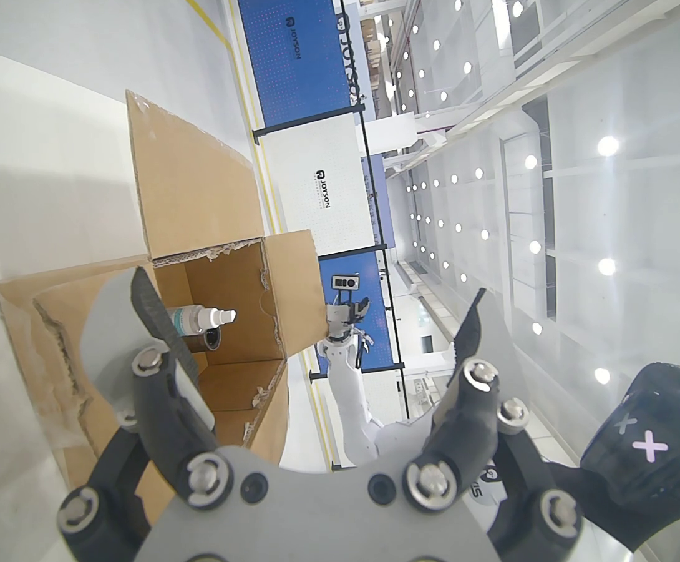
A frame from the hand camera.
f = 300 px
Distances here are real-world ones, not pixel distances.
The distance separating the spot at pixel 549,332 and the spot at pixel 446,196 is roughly 3.70 metres.
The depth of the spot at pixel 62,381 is 0.23 metres.
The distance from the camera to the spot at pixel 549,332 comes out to 5.04 metres.
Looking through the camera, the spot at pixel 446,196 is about 7.18 metres away.
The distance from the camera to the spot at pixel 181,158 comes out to 0.25 metres.
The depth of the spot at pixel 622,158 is 3.54 metres.
